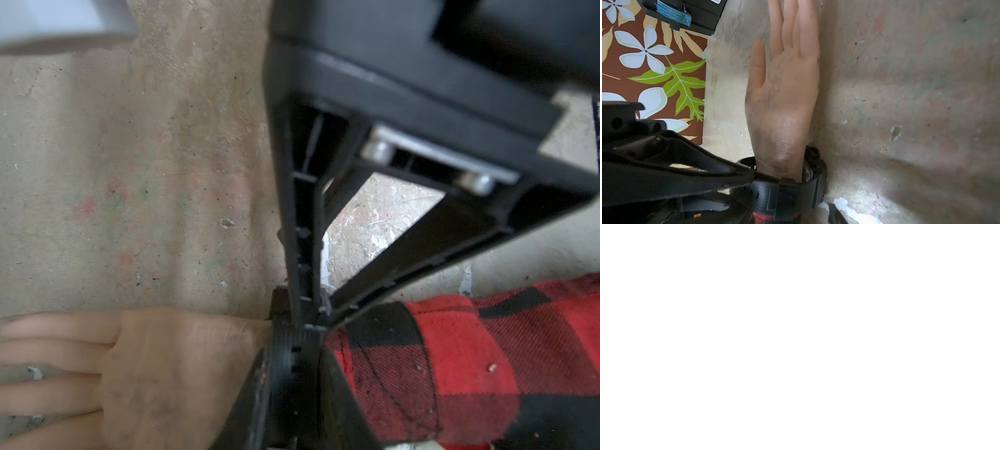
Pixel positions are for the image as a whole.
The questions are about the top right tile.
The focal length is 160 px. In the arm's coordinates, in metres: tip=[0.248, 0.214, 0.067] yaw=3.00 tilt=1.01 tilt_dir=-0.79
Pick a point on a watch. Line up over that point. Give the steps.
Watch: pixel (815, 180)
Where the gripper would land: (847, 197)
Gap right in the picture ≈ -0.010 m
Gap up in the picture ≈ 0.015 m
Picture right, in the arm's axes = (cos(yaw), sin(yaw)) = (cos(3.00), sin(3.00)) = (-0.990, 0.141)
Picture up, in the arm's axes = (-sin(yaw), cos(yaw)) = (-0.141, -0.990)
Move = gap right × picture right + gap up × picture up = -0.010 × (-0.990, 0.141) + 0.015 × (-0.141, -0.990) = (0.008, -0.016) m
Target = tip + move = (0.248, 0.214) + (0.008, -0.016) = (0.256, 0.198) m
Length of the move = √(0.008² + (-0.016)²) = 0.018 m
Lined up before the move (within 0.02 m)? 0.018 < 0.02, so yes
